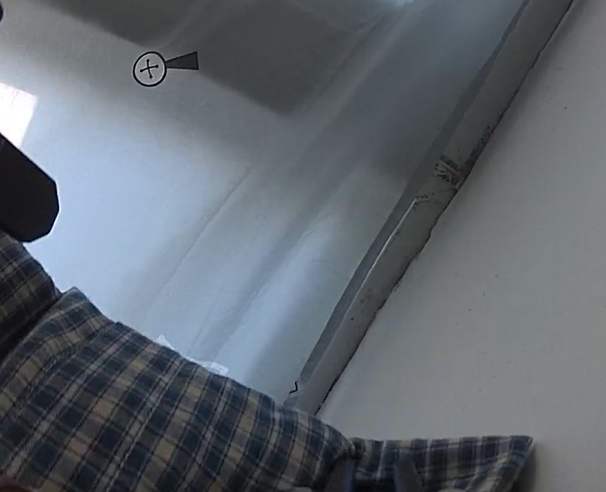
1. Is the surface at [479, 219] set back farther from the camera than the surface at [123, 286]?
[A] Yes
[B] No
B
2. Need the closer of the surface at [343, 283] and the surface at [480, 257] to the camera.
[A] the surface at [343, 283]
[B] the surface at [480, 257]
B
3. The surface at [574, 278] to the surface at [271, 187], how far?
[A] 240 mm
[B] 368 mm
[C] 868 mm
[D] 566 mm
A
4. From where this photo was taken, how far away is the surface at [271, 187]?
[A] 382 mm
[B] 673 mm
A
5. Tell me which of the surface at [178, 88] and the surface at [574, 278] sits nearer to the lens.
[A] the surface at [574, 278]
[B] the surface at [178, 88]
A
